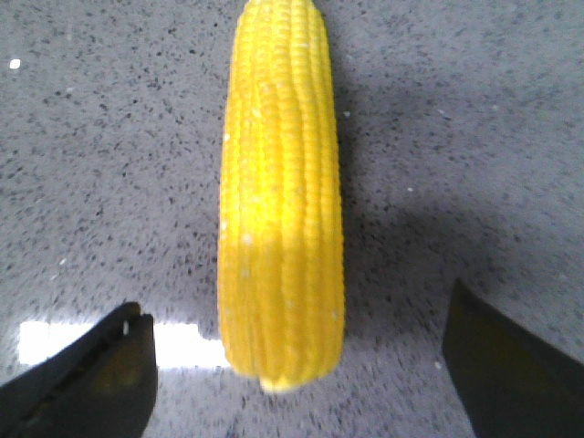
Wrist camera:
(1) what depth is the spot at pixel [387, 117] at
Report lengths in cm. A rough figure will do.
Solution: 22
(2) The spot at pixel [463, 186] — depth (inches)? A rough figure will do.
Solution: 8
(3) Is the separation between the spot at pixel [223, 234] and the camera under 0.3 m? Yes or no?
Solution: yes
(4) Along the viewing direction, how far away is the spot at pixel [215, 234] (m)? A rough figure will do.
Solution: 0.21
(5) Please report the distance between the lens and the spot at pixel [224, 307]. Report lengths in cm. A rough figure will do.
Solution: 17
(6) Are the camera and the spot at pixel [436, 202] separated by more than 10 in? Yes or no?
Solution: no
